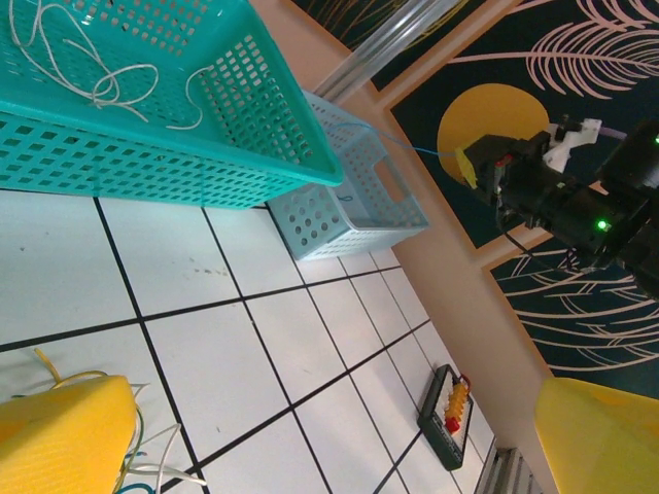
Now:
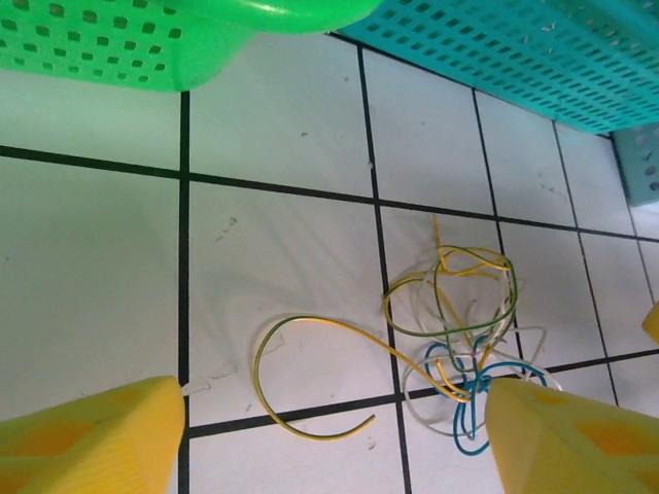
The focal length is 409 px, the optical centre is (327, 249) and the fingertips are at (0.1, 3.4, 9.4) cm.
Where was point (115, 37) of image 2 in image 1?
out of view
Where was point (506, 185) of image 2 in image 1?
[148, 284]
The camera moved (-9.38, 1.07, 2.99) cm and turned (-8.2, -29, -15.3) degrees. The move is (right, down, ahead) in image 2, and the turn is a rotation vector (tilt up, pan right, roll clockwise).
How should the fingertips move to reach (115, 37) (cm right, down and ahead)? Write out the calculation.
Same point in image 1: out of view, so can't triangulate
Depth ≈ 12.0 cm
Right of the camera = (x - centre x) · depth / focal length = (115 - 327) · 12.0 / 409 = -6.2 cm
Down from the camera = (y - centre y) · depth / focal length = (37 - 249) · 12.0 / 409 = -6.2 cm
From the fingertips = (right, down, depth) - fingertips = (-6.2, -6.2, 12.0) - (0.1, 3.4, 9.4) = (-6.3, -9.6, 2.6) cm
Between the fingers? no
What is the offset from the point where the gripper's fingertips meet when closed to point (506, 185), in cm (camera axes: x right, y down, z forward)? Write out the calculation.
Same point in image 1: (148, 284)
Lens distortion: small
With the camera's turn undone = (148, 284) rotated by (8.2, 29, 15.3) degrees = (368, 206)
Shift in x = 368 - 506 = -138 px
Pixels from centre = 368 - 327 = 41 px
Depth = (focal length · move right - pixels from centre · move ahead) / shift = (409 · (-9.38) - 41 · 2.99) / (-138) = (-3836.42 - 122.59) / (-138) = -3959.01 / (-138) = 28.7 cm
Right of the camera = (x - centre x) · depth / focal length = (506 - 327) · 28.7 / 409 = 12.6 cm
Down from the camera = (y - centre y) · depth / focal length = (185 - 249) · 28.7 / 409 = -4.5 cm
From the fingertips = (right, down, depth) - fingertips = (12.6, -4.5, 28.7) - (0.1, 3.4, 9.4) = (12.5, -7.9, 19.3) cm
Between the fingers? no
